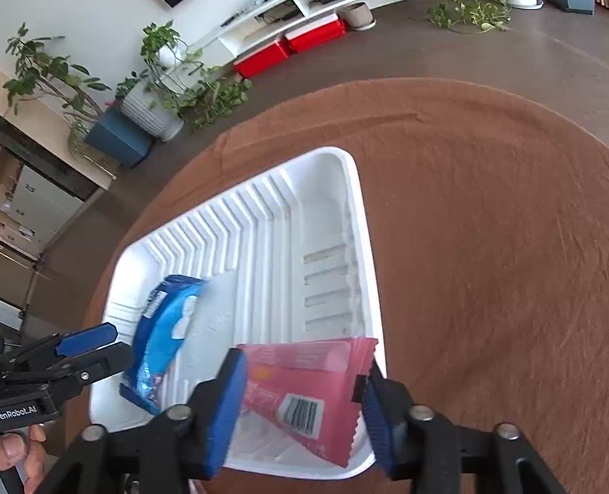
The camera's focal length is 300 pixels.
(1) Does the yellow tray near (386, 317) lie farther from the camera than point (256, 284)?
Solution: yellow tray not found
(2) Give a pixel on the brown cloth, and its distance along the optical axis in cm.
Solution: (520, 258), 12.6 cm
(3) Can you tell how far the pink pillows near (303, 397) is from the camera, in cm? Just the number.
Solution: pink pillows not visible
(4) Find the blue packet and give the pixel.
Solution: (164, 332)
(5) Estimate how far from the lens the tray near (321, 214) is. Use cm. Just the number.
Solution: 20.6
